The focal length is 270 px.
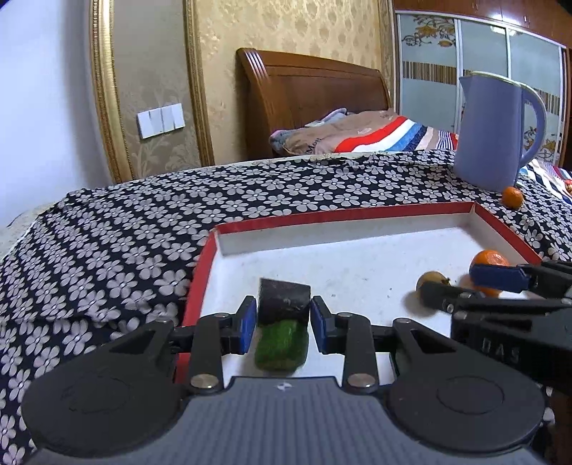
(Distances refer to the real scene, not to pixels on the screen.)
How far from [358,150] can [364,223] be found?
0.774 metres

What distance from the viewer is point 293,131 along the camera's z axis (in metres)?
1.116

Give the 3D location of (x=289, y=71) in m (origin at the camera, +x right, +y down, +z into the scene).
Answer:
(0.029, -0.835, 1.152)

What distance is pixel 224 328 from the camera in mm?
100

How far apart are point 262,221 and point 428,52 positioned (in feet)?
12.000

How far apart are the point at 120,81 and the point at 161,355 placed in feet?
2.910

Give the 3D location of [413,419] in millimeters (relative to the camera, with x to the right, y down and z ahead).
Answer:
(28, 38, 42)

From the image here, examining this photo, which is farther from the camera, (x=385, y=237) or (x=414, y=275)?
(x=385, y=237)

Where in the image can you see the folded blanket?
(357, 134)

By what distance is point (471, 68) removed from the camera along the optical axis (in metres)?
2.142

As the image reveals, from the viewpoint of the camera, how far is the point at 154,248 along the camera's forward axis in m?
0.289

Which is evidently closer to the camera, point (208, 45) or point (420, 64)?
point (208, 45)

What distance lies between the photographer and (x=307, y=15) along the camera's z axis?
1.205m

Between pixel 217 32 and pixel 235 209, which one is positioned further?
pixel 217 32

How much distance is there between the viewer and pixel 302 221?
0.261 metres

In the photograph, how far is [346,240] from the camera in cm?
27.4

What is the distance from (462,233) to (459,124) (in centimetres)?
334.3

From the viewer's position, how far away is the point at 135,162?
29.85 inches
